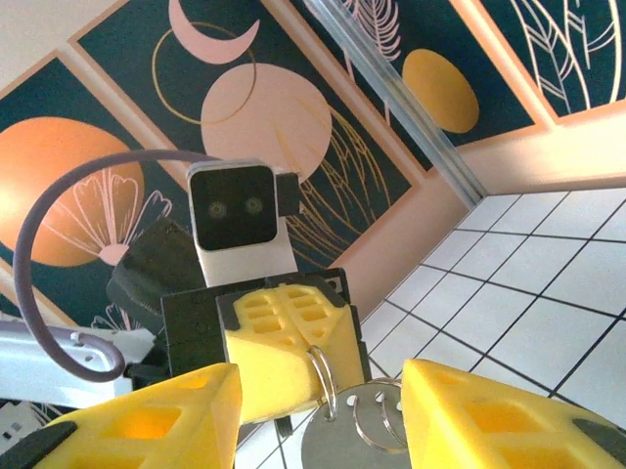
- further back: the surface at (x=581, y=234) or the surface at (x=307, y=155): the surface at (x=307, y=155)
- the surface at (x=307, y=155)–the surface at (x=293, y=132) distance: 5.3 centimetres
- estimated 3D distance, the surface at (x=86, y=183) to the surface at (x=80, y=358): 48.6 centimetres
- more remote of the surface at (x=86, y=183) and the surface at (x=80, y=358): the surface at (x=86, y=183)
